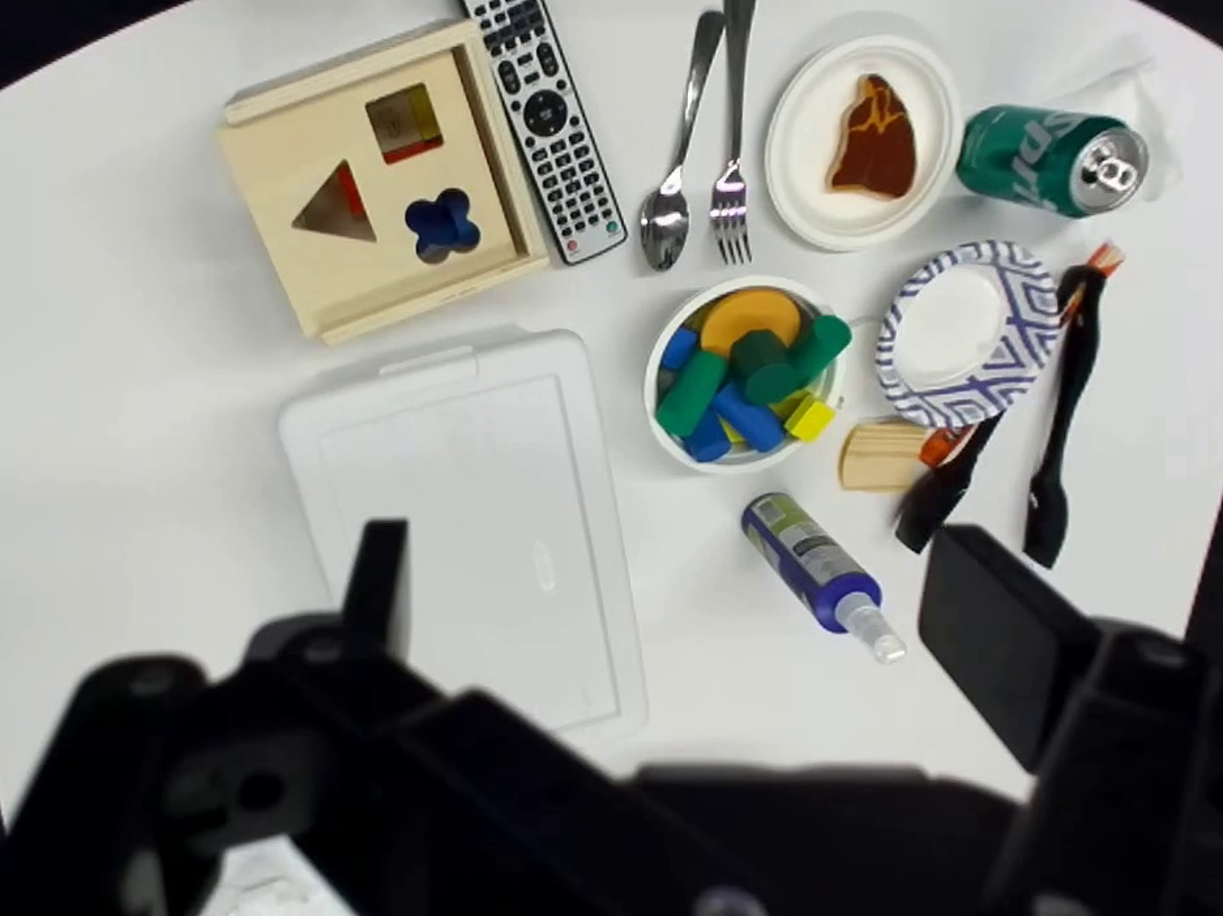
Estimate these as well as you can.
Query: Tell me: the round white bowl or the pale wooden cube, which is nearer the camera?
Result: the pale wooden cube
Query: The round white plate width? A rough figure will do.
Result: 150 millimetres
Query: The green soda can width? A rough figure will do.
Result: 64 millimetres
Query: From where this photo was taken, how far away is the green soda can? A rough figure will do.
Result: 634 millimetres
